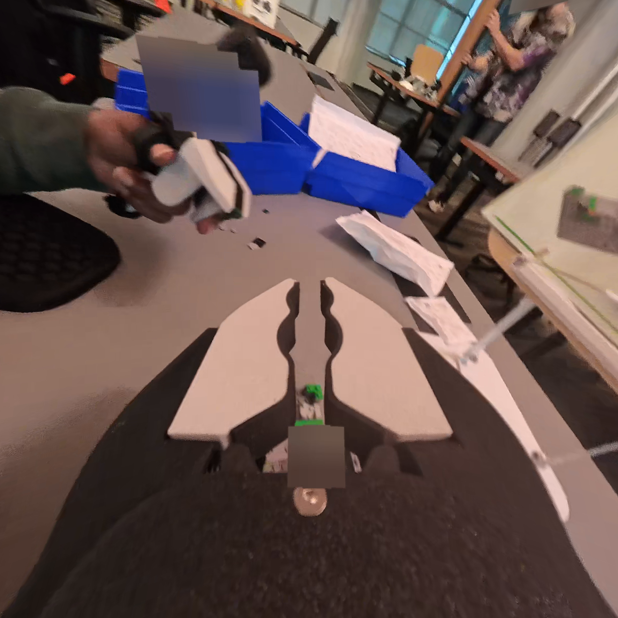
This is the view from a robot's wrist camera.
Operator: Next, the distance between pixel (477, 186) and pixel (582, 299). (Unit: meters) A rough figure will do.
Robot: Just about 2.42 m.
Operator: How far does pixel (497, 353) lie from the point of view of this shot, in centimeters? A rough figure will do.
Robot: Approximately 47 cm.
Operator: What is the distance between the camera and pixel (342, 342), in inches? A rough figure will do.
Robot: Roughly 4 in from the viewpoint.
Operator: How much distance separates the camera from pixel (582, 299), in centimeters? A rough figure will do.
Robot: Around 26 cm.
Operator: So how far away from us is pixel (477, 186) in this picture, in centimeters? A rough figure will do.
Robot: Somewhere near 219 cm.
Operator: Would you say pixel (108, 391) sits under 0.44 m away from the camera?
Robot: yes
